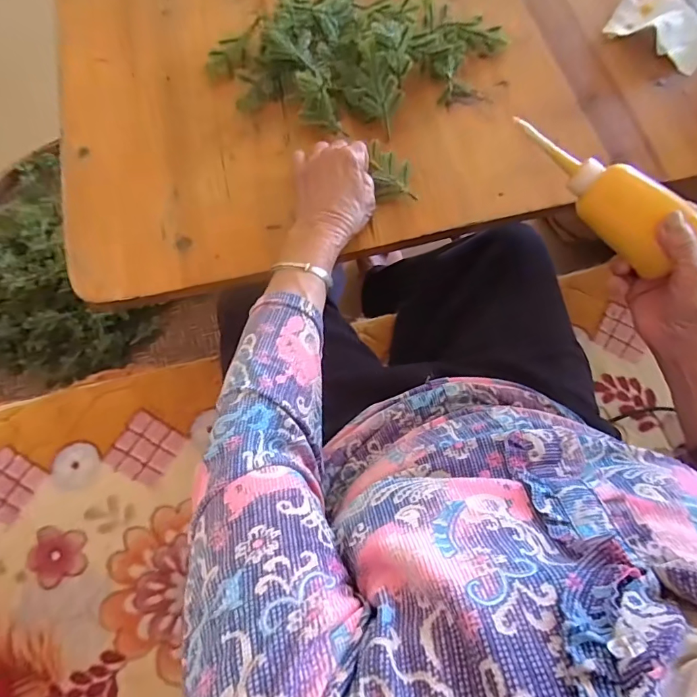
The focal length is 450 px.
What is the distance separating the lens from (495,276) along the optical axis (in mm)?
540

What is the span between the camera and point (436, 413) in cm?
38.8

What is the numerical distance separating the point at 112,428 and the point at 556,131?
60.9 cm

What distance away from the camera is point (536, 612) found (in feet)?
0.569

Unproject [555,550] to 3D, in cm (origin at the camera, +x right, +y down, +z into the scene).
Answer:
(10.3, 10.0, 21.6)

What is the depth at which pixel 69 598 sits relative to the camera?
514 millimetres

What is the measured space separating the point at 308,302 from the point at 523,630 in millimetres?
263

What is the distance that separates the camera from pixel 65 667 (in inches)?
19.83

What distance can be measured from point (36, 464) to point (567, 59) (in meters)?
0.775

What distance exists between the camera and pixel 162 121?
0.493 meters

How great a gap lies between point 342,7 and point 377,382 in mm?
412

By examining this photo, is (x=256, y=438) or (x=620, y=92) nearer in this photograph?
(x=256, y=438)

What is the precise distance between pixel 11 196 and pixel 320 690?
1218 mm

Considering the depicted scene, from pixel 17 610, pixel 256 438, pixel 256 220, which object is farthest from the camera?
pixel 17 610

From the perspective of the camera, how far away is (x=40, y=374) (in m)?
0.896

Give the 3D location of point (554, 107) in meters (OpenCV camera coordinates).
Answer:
(0.228, -0.267, 0.485)

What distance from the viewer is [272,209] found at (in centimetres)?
46.5

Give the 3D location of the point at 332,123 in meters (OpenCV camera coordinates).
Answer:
(-0.016, -0.235, 0.468)

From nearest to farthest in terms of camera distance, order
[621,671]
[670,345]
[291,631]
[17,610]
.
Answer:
1. [621,671]
2. [291,631]
3. [670,345]
4. [17,610]

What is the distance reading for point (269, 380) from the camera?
1.048ft

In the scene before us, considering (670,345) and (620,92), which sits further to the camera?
(620,92)

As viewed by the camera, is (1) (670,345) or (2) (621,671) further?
(1) (670,345)

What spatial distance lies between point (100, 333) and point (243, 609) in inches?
32.48
